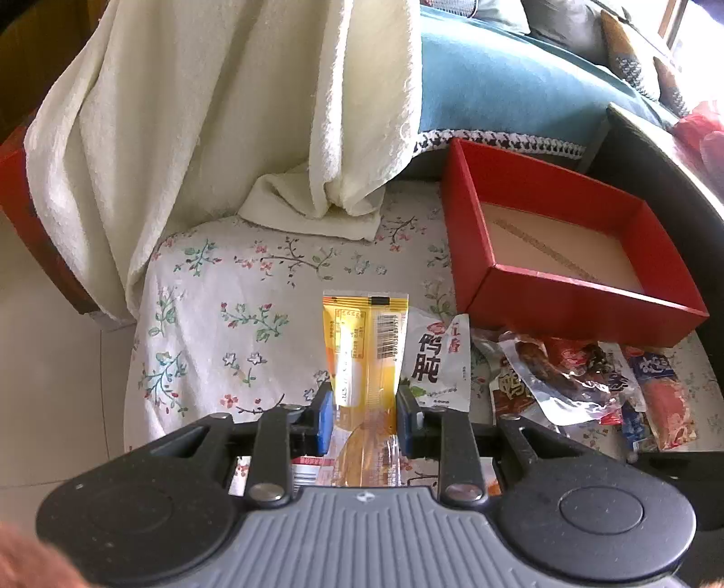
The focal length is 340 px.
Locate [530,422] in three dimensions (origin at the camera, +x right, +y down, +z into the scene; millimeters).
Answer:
(49, 32, 87)

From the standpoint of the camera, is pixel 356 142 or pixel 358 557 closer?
pixel 358 557

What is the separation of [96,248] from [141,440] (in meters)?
0.193

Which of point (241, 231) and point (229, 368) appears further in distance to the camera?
point (241, 231)

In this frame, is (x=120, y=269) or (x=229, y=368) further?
(x=120, y=269)

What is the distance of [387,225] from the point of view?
0.306 metres

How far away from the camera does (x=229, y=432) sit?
0.277 ft

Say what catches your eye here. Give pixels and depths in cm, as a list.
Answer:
- cream towel (226, 113): 20.8 cm
- yellow snack packet (364, 348): 15.0 cm
- empty red box (561, 244): 32.3 cm
- floral cloth (217, 308): 23.2 cm
- blue cushion (512, 91): 27.6 cm

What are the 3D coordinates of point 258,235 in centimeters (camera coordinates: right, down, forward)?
(-9.1, -6.7, 27.8)

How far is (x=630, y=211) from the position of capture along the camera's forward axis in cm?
32.2

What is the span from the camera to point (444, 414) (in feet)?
0.319

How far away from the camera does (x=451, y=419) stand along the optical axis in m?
0.092

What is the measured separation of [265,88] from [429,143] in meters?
0.164

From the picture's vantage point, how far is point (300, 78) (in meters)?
0.200

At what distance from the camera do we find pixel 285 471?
66mm

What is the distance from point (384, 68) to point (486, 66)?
14.0cm

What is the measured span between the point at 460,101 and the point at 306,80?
0.151 m

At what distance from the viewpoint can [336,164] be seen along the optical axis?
0.238 meters
